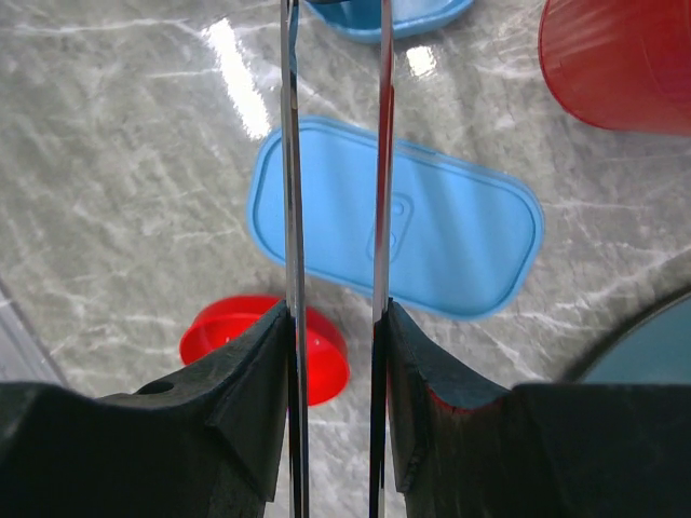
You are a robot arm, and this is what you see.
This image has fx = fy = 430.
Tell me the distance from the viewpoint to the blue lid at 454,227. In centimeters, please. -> 26.9 cm
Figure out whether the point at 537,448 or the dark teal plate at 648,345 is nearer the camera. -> the point at 537,448
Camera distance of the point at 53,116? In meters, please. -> 0.279 m
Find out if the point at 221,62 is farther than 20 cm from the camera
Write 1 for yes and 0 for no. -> 1
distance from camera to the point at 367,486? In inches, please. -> 14.0 in
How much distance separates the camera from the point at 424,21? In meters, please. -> 0.220 m
